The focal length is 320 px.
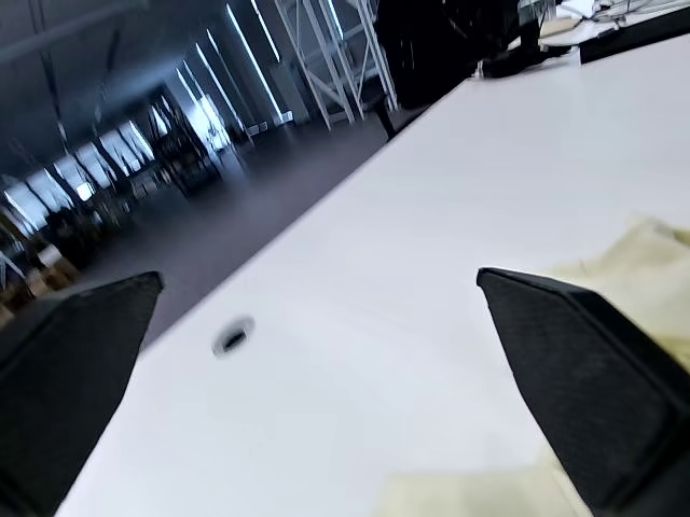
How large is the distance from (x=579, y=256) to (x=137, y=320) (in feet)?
1.058

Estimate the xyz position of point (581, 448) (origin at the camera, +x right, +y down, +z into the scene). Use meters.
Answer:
(0.045, 0.033, 0.061)

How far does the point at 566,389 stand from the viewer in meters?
0.064

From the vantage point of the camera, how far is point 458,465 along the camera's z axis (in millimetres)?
195

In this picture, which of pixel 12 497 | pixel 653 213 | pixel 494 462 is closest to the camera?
pixel 12 497

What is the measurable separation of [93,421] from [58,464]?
0.43 inches

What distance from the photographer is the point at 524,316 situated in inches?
3.00

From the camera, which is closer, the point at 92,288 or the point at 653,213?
the point at 92,288

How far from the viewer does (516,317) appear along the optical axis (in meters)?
0.080

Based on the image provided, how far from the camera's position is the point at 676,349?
185 mm

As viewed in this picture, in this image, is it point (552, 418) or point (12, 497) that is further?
point (552, 418)

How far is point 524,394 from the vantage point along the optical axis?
0.259ft

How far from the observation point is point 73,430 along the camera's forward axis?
0.064 metres

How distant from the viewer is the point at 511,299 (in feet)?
0.267

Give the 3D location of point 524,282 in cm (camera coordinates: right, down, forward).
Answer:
(4.2, 0.3, 7.6)

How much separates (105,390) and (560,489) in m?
0.200

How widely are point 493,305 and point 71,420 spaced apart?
101mm

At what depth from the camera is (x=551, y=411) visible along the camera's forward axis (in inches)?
2.73

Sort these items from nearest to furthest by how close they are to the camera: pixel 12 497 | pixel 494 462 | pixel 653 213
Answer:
pixel 12 497
pixel 494 462
pixel 653 213

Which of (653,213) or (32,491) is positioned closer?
(32,491)

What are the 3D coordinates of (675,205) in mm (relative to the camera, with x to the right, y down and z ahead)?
(284, -57, 275)

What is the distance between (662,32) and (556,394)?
32.16 inches
